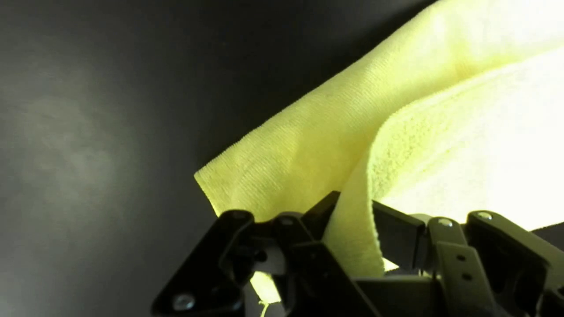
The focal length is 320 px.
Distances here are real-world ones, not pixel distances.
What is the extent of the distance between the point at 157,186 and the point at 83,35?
4.27 inches

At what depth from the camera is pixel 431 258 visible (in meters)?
0.095

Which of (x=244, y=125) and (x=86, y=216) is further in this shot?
(x=86, y=216)

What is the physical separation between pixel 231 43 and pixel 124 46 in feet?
0.217

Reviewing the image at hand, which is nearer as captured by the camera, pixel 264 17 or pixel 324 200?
pixel 324 200

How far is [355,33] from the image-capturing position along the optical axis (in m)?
0.209

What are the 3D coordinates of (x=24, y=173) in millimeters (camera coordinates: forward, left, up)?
(229, 184, -9)

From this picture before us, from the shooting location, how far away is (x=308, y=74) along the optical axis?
0.707 ft

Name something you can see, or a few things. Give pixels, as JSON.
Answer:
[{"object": "cloth", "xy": [299, 149]}]

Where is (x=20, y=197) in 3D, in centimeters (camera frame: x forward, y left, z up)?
(23.6, 19.3, -2.7)

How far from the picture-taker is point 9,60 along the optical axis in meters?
0.202

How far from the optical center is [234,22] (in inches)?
7.91

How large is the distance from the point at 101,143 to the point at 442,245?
0.711 ft

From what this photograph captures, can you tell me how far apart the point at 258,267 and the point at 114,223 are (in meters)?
0.195

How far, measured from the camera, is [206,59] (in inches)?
8.17

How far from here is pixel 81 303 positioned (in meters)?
0.275

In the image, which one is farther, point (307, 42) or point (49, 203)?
point (49, 203)

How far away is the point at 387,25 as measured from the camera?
8.18 inches
